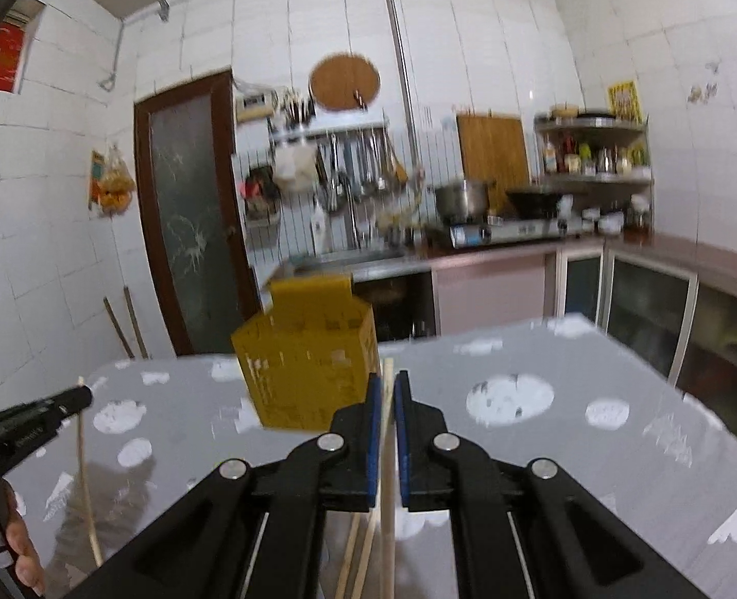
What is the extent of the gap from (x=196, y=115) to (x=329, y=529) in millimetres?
1864

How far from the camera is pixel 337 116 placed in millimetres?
1401

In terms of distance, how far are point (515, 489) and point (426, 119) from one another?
5.772ft

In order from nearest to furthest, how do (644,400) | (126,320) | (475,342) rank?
(644,400), (475,342), (126,320)

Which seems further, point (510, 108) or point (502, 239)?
point (510, 108)

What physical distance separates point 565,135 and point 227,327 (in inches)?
90.02

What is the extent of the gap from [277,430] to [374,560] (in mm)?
214

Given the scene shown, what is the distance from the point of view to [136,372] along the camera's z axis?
0.523 metres

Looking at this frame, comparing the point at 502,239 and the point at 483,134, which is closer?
the point at 502,239

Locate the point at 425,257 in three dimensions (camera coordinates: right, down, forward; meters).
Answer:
(0.213, -0.160, 1.180)

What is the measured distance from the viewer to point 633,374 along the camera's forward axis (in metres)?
0.316

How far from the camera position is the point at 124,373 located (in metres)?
0.517

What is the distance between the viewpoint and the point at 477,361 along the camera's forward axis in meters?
0.439

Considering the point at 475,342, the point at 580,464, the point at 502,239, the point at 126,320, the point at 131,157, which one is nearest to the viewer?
the point at 580,464

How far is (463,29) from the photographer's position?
131.9cm

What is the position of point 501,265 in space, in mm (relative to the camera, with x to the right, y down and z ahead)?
(537, -137, 1198)

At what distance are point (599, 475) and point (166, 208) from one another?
1955mm

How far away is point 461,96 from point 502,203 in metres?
0.663

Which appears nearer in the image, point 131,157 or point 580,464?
point 580,464

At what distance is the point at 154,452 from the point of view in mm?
313

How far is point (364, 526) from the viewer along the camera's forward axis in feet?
0.726

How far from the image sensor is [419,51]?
1.352 m

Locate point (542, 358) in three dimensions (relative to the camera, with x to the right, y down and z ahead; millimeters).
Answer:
(256, 88, 414)
